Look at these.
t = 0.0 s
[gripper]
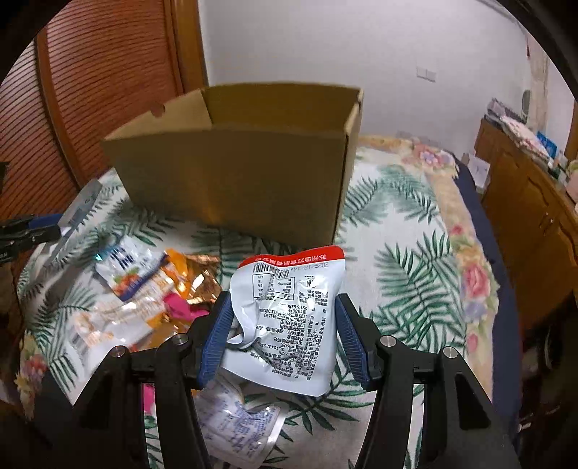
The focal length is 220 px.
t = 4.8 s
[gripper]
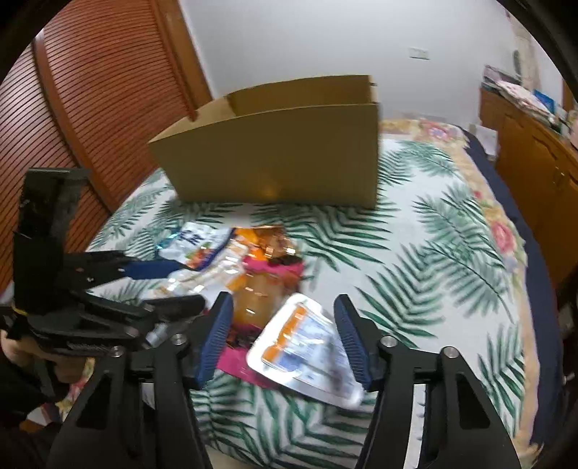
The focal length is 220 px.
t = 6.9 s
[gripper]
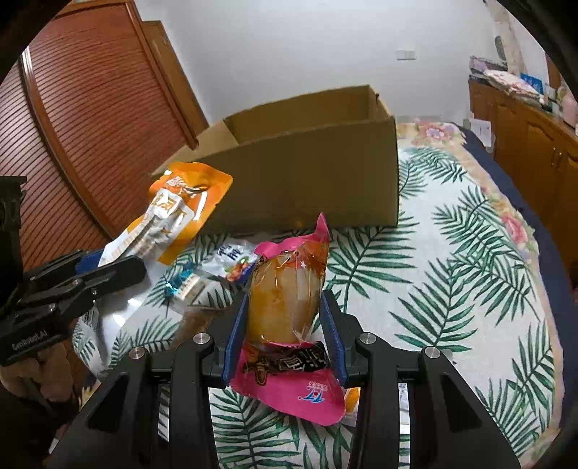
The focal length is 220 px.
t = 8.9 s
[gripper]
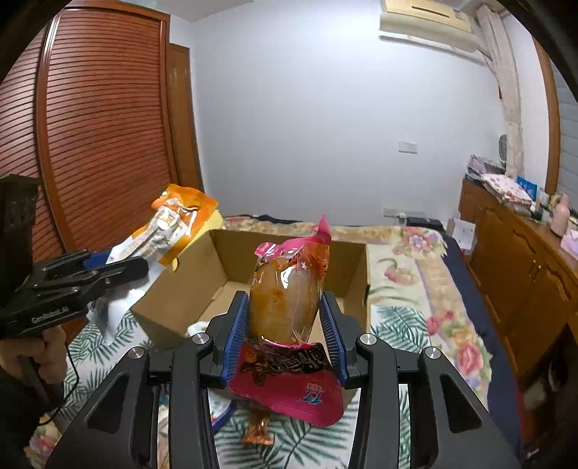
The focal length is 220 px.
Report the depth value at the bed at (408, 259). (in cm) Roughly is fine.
Roughly 94 cm
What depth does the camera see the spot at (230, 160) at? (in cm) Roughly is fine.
Roughly 204 cm
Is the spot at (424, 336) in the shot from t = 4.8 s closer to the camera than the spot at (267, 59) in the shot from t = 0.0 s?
Yes
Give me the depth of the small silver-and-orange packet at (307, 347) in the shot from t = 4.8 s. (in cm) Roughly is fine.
Roughly 14 cm
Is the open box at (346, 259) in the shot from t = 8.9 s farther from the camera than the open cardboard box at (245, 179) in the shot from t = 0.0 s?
Yes
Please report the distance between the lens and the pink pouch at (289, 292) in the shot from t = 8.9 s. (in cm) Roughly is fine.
Roughly 10 cm
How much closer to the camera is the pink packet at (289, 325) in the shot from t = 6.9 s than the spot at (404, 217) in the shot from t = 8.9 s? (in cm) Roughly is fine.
175 cm
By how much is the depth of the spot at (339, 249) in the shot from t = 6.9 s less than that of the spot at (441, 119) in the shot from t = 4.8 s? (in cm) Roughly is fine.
118 cm
